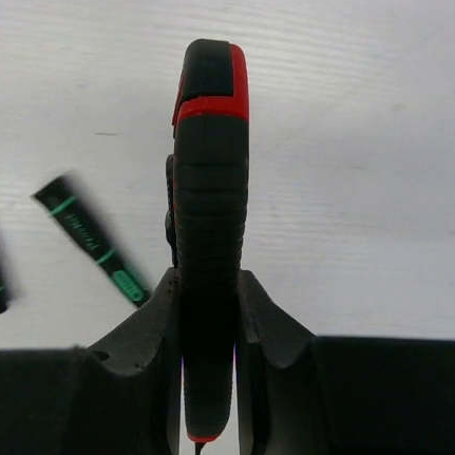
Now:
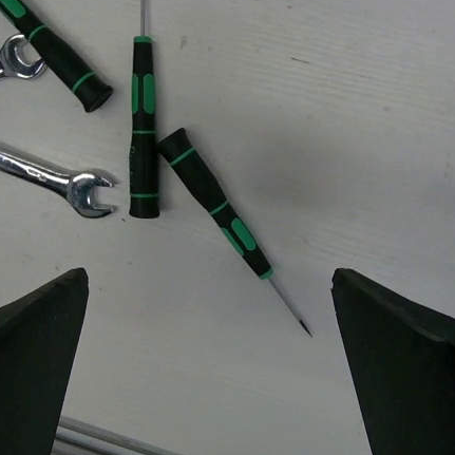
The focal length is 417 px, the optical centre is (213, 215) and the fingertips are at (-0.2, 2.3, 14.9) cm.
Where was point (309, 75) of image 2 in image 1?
[124, 145]
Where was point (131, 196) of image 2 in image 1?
out of view
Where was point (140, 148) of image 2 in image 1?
out of view
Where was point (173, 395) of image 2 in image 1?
out of view
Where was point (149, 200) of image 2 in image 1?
out of view
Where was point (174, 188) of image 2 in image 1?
[21, 276]
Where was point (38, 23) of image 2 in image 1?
out of view
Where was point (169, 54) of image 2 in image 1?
out of view
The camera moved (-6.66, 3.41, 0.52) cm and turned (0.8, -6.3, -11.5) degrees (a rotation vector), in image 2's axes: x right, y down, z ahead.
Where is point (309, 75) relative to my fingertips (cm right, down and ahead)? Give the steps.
Same point in image 1: (124, 145)
Lens distortion: small
Corrected for the turn = (124, 145) rotated by (-0.8, 6.3, 11.5) degrees = (186, 140)
Shift in x = 186 - 309 = -123 px
Pixels from centre = 186 - 213 = -27 px
Depth = (focal length * move right - pixels from centre * move ahead) / shift = (417 * (-6.66) - (-27) * 0.52) / (-123) = (-2777.22 - (-14.04)) / (-123) = -2763.18 / (-123) = 22.5 cm
Right of the camera = (x - centre x) * depth / focal length = (309 - 213) * 22.5 / 417 = 5.2 cm
Down from the camera = (y - centre y) * depth / focal length = (75 - 215) * 22.5 / 417 = -7.6 cm
Offset = (right, down, depth) - fingertips = (5.2, -7.6, 22.5) - (-0.2, 2.3, 14.9) = (5.4, -9.9, 7.6) cm
Between the fingers? no
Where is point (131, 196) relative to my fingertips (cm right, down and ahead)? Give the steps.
Same point in image 1: out of view, so can't triangulate
Depth by eye ~ 23.2 cm
Right of the camera = (x - centre x) * depth / focal length = (131 - 213) * 23.2 / 417 = -4.6 cm
Down from the camera = (y - centre y) * depth / focal length = (196 - 215) * 23.2 / 417 = -1.1 cm
Offset = (right, down, depth) - fingertips = (-4.6, -1.1, 23.2) - (-0.2, 2.3, 14.9) = (-4.4, -3.4, 8.3) cm
Between the fingers? no
